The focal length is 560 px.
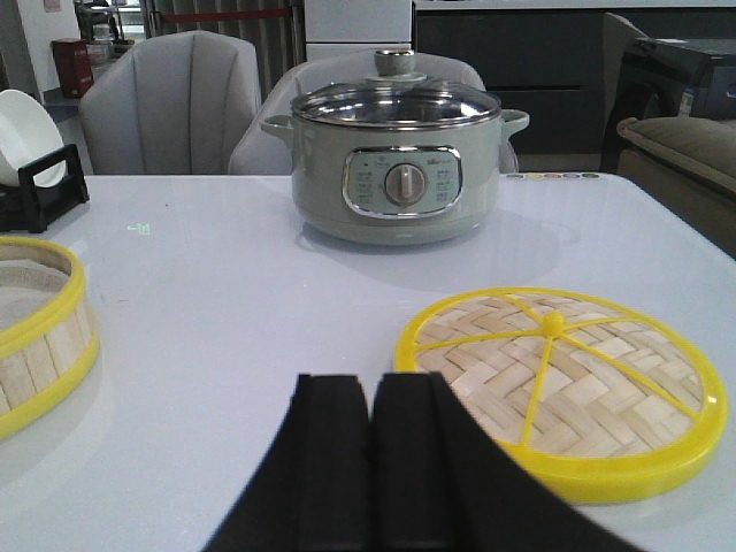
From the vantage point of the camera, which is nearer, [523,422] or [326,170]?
[523,422]

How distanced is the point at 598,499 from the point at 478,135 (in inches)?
14.85

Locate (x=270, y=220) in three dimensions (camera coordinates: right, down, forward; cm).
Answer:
(-11.8, -5.4, 71.2)

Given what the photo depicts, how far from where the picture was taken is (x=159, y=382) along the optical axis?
0.42 m

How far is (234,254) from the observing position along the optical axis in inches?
24.46

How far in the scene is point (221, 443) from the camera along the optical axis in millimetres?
363

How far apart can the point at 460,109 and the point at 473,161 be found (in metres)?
0.06

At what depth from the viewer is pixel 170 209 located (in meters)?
0.75

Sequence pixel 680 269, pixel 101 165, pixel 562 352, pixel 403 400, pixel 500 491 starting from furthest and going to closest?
pixel 101 165
pixel 680 269
pixel 562 352
pixel 403 400
pixel 500 491

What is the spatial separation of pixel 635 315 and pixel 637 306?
60 millimetres

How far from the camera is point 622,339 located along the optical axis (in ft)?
1.31

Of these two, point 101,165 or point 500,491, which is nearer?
point 500,491

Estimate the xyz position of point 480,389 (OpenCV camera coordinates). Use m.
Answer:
(0.074, 0.081, 0.363)

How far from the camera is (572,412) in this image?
341mm

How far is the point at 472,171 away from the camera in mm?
591

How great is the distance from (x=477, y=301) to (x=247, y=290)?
21.9 centimetres

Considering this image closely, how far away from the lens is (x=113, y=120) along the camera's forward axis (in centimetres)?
144.2

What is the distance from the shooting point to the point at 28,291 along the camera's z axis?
1.594 feet

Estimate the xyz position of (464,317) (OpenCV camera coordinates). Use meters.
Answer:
(0.077, 0.043, 0.440)

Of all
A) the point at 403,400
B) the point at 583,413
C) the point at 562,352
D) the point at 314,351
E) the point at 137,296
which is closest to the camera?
the point at 403,400

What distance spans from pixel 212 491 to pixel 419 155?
0.36 metres

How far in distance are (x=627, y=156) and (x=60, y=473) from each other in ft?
5.36
